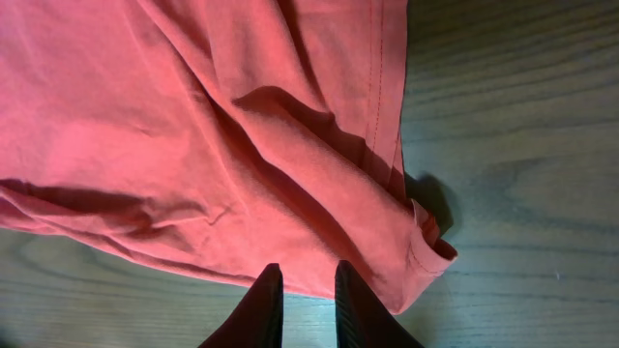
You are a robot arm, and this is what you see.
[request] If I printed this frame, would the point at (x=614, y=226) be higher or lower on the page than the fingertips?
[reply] Higher.
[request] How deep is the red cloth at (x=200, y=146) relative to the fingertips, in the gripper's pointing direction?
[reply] ~0.127 meters.
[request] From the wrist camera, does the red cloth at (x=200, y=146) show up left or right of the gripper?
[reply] Left.
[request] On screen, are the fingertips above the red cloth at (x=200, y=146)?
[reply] No.
